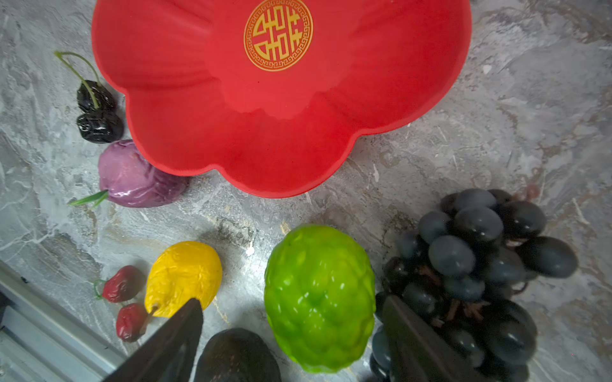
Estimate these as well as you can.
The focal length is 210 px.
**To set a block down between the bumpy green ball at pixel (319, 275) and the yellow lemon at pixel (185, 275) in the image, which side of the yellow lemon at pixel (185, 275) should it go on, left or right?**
Right.

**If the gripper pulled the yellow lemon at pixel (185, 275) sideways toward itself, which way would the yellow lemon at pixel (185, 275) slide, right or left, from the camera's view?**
Right.

